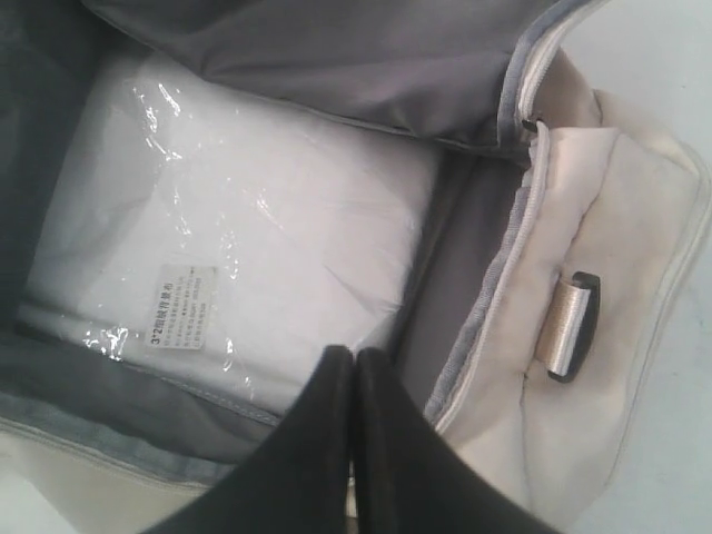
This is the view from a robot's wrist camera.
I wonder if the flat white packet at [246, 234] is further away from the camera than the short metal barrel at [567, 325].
yes
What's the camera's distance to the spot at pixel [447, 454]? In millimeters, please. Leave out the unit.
78
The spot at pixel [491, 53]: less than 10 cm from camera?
no
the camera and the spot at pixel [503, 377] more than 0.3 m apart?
no
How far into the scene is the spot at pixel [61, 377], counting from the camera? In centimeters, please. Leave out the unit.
23.4
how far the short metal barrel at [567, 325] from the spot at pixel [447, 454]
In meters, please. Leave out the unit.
0.172
